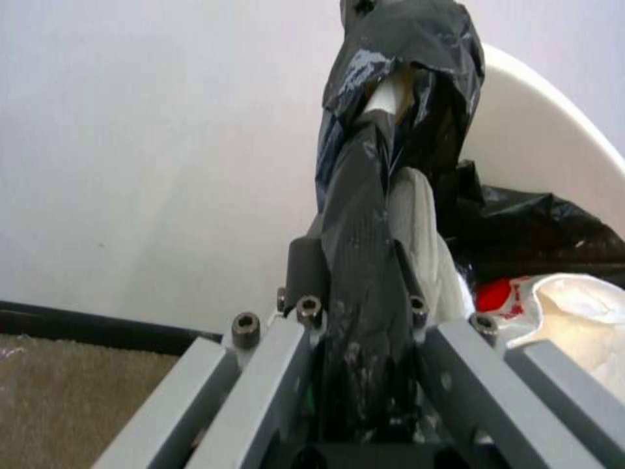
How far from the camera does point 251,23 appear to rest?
0.240 metres

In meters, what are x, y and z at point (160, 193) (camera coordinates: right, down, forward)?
(-0.149, -0.030, 0.312)

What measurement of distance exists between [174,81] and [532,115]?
25.1 cm

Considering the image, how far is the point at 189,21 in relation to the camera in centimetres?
23.4

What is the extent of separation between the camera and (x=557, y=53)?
0.280 metres

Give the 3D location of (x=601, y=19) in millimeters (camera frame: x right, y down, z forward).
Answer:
(249, -138, 271)

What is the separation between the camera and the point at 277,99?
0.897 feet

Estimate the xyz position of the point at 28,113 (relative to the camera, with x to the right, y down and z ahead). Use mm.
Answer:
(-229, -74, 255)

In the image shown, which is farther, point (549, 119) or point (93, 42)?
point (93, 42)

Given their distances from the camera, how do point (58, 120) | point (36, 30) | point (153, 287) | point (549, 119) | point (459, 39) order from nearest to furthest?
point (459, 39), point (549, 119), point (36, 30), point (58, 120), point (153, 287)

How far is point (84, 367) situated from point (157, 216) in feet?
0.712

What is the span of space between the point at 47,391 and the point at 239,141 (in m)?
0.343

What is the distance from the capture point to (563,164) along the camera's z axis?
19.2 cm

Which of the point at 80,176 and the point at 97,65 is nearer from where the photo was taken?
the point at 97,65

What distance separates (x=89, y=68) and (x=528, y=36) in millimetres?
360

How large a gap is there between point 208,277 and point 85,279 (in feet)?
0.462

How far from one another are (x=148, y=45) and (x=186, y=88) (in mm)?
34

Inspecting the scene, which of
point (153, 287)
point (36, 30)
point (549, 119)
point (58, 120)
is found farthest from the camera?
point (153, 287)

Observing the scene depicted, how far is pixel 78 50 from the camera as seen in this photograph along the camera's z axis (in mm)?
236

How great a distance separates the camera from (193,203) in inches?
12.73

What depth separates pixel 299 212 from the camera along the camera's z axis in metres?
0.346

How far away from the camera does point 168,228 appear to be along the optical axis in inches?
13.29

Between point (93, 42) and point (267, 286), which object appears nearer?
point (93, 42)
